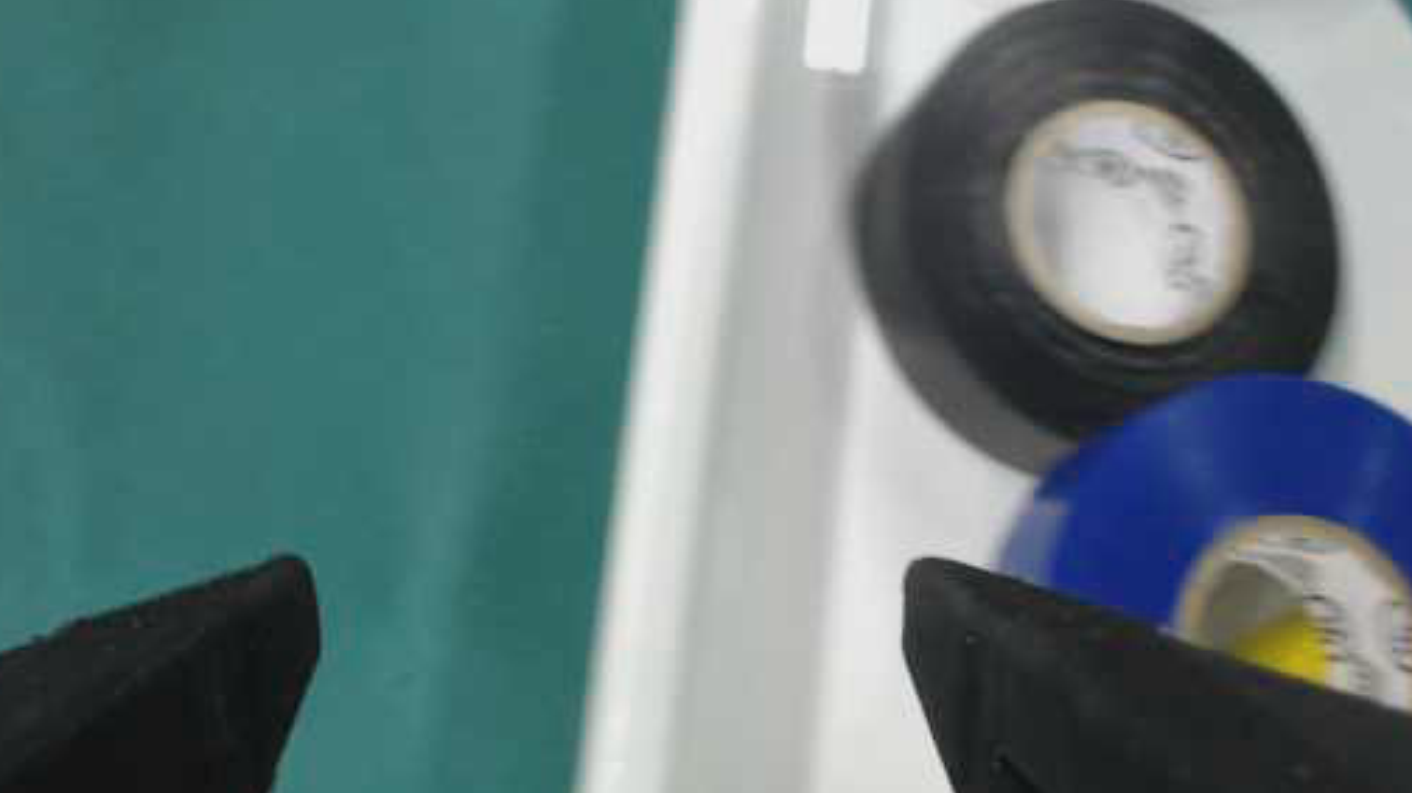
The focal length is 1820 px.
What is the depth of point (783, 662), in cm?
26.0
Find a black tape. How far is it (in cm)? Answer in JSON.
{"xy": [1018, 376], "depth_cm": 25.7}
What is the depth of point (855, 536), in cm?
26.7
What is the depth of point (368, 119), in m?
0.26
